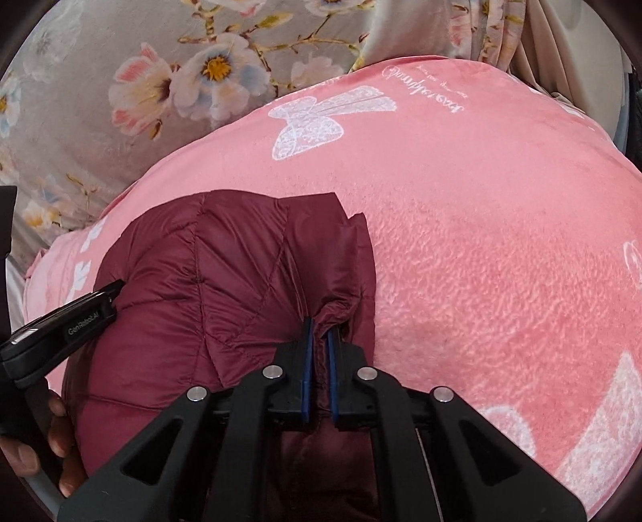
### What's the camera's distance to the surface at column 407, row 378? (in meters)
0.115 m

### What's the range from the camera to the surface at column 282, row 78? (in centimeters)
44.8 cm

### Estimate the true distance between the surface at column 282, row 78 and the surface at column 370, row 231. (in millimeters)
488 mm

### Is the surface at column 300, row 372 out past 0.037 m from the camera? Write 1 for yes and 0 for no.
1

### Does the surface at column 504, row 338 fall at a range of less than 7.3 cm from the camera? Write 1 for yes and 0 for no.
0

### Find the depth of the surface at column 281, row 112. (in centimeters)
44.2 cm

